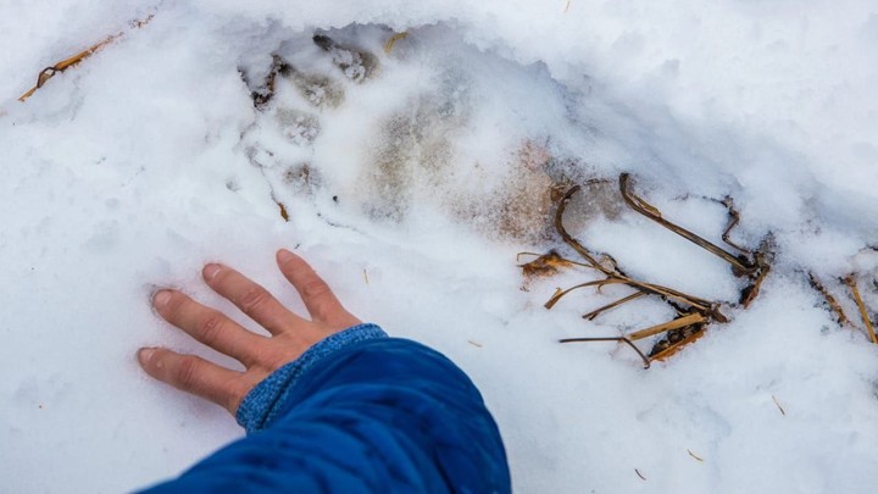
### wondering how long the twig at (x=79, y=57) is
No need to be exact. Use a full sentence.
At full length, the twig at (x=79, y=57) measures close to 4 in.

### Based on this photo, what's the distance between the twig at (x=79, y=57) and the blue knit cuff at (x=292, y=375)? No need to be exact. Use a full sentence.
The estimated distance from the blue knit cuff at (x=292, y=375) to the twig at (x=79, y=57) is 9 in.

### What's the overall length of the blue knit cuff? No need to be exact. Use a full sentence.
At its longest, the blue knit cuff measures roughly 4 in.

